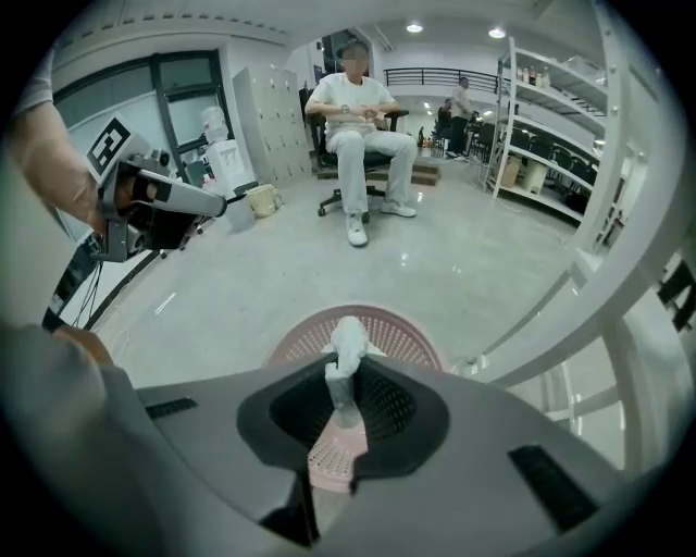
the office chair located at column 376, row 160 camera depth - 897 millimetres
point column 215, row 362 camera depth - 468 millimetres
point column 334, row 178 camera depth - 2305 millimetres
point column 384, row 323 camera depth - 282 millimetres
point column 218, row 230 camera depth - 1405 millimetres
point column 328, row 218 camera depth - 1221 millimetres
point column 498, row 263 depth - 713 millimetres
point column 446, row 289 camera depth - 629 millimetres
